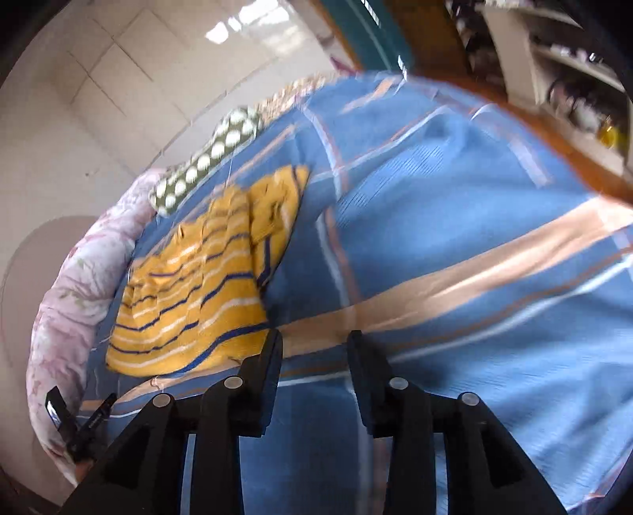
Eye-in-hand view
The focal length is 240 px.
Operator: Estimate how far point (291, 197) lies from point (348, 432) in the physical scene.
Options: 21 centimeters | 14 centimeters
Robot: 21 centimeters
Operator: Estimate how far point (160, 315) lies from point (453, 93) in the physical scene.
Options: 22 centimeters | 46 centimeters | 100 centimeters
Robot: 46 centimeters
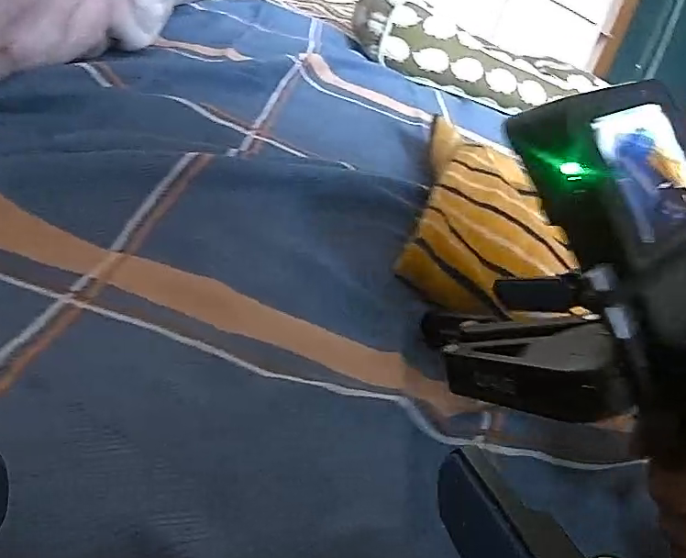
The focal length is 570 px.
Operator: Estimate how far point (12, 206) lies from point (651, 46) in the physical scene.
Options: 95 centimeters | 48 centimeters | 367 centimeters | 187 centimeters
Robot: 367 centimeters
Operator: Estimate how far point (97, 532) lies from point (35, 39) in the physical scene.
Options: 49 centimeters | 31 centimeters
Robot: 31 centimeters
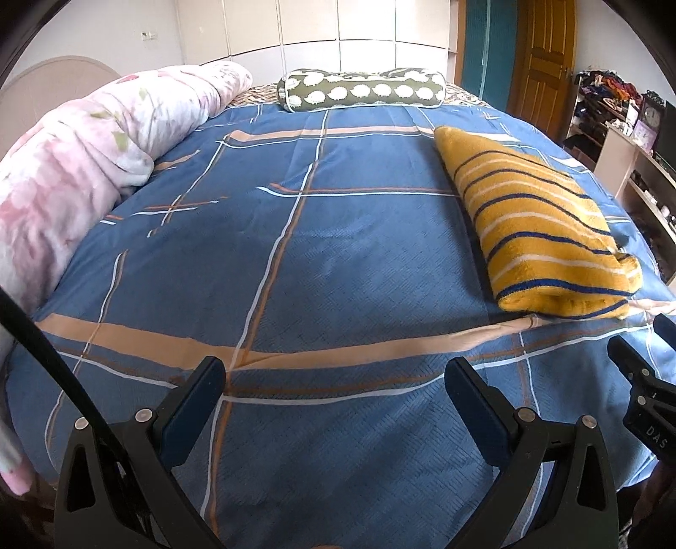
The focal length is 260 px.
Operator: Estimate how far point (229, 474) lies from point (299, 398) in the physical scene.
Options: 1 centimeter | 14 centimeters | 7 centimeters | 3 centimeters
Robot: 7 centimeters
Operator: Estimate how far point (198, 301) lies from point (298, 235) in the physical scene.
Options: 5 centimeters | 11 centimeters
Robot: 11 centimeters
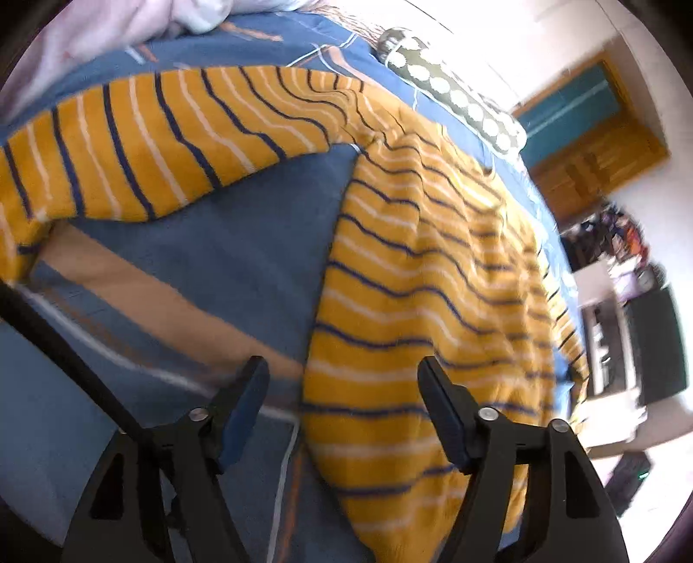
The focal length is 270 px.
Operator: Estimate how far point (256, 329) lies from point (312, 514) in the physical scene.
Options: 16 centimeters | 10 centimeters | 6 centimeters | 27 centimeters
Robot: 10 centimeters
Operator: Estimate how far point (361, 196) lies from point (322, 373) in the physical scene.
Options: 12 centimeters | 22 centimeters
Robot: 12 centimeters
